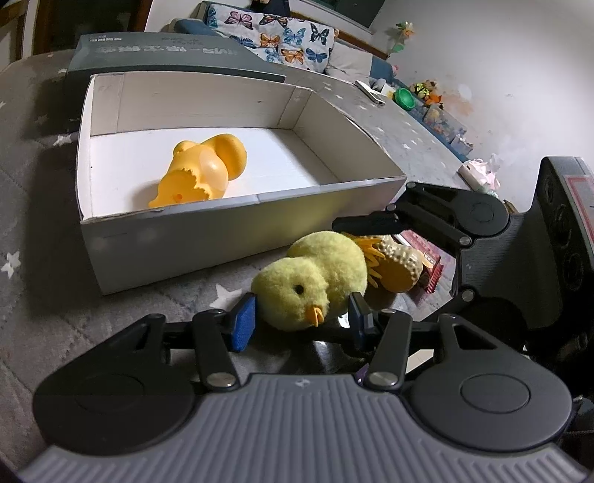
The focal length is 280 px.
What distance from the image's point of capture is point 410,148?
584mm

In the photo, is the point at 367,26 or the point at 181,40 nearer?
the point at 181,40

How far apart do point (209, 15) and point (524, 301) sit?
2.067m

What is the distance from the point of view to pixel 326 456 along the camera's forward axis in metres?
0.036

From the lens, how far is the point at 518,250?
0.136 meters

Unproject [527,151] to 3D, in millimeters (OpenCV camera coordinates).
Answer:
(2257, -826, 2013)

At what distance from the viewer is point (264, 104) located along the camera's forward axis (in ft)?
1.030

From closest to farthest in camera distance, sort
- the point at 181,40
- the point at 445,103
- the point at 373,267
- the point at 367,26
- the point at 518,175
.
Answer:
the point at 373,267 → the point at 181,40 → the point at 518,175 → the point at 445,103 → the point at 367,26

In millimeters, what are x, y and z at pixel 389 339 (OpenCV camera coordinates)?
(29, 35, 84)

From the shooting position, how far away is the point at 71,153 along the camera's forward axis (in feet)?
0.613

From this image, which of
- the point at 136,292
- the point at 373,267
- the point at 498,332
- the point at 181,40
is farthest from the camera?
the point at 181,40

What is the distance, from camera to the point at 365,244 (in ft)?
0.737

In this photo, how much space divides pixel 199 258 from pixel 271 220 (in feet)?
0.171

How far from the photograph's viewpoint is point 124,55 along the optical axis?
215 mm

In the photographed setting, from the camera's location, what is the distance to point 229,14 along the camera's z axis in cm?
140.0

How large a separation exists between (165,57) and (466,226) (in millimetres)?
338

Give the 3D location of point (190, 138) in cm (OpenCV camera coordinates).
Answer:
(-12.0, -10.2, 26.8)

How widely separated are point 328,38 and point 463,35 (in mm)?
1707

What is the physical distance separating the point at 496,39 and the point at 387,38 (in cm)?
146.2

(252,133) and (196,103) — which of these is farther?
(252,133)

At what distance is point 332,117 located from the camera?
1.054 ft

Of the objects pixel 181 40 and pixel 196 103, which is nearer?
pixel 196 103

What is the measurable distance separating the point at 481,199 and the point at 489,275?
6.2 cm
